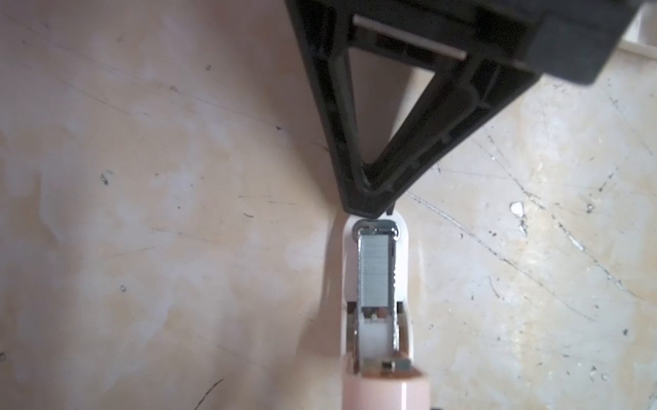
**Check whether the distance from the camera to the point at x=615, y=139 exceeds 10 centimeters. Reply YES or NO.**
YES

